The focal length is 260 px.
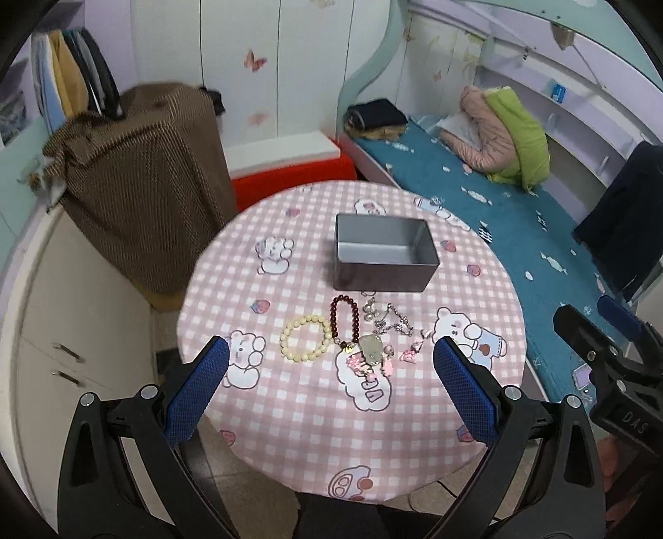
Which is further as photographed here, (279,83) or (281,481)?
(279,83)

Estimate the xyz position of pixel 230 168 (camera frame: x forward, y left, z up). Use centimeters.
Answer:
(112.6, 50.4, 48.5)

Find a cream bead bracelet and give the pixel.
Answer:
(304,338)

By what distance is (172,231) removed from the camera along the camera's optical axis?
696mm

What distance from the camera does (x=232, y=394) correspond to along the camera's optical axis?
273mm

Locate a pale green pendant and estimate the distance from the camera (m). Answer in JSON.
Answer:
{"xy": [370, 347], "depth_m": 0.317}

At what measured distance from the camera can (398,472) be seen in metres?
0.221

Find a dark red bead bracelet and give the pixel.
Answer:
[344,321]

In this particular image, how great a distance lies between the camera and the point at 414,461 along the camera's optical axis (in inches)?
9.01

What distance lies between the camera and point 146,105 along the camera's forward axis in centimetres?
67.1

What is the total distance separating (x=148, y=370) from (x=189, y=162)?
0.848 metres

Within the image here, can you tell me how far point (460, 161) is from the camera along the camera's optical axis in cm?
126.1

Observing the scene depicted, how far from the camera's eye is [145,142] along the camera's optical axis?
47.5cm

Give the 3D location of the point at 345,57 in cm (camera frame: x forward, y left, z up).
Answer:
(108.5, -7.6, 118.7)

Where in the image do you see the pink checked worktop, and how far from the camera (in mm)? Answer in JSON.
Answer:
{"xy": [290, 415], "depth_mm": 264}

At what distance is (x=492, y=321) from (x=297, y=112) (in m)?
1.444

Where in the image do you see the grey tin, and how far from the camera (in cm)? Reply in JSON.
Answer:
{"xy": [385, 253], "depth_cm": 42.4}

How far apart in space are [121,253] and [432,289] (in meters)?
1.000

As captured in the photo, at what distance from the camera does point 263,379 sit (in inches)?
11.37

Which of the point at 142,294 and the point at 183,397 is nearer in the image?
the point at 183,397

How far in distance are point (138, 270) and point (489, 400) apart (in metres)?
1.097

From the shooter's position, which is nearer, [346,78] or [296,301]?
[296,301]
